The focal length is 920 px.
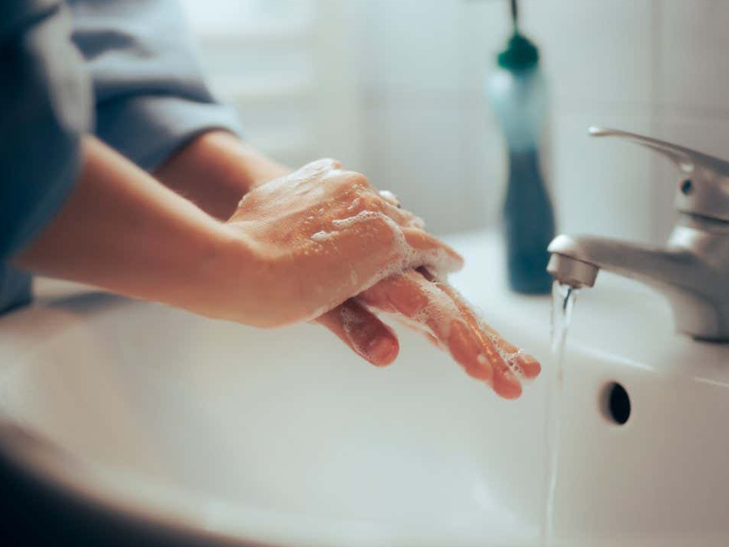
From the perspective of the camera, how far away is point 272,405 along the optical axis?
72cm

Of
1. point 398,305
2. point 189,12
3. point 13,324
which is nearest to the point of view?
point 398,305

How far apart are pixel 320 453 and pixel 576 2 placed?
17.5 inches

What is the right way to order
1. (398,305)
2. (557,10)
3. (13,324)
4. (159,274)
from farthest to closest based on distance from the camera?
(557,10)
(13,324)
(398,305)
(159,274)

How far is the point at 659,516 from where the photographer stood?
581mm

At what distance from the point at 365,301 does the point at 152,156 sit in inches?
8.4

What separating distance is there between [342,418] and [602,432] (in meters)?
0.20

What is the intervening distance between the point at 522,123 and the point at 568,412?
0.24 metres

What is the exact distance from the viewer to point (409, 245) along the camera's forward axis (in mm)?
579

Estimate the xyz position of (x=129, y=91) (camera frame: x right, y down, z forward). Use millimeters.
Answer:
(-175, -135, 685)

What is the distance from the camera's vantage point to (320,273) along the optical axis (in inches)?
20.2

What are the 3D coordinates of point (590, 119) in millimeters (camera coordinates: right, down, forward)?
(196, -134, 806)

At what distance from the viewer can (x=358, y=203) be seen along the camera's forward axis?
0.56 meters

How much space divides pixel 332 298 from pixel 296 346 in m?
0.23

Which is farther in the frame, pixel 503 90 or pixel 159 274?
pixel 503 90

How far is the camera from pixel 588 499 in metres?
0.62

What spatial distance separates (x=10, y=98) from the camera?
1.18ft

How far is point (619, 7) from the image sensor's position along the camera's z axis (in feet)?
2.51

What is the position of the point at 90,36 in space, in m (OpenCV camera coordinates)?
(-0.21, -0.18, 0.69)

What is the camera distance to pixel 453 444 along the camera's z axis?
0.71 metres

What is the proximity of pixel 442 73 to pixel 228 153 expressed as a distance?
1.31 ft

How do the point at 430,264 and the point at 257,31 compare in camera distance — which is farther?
the point at 257,31

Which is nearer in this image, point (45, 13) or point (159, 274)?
point (45, 13)
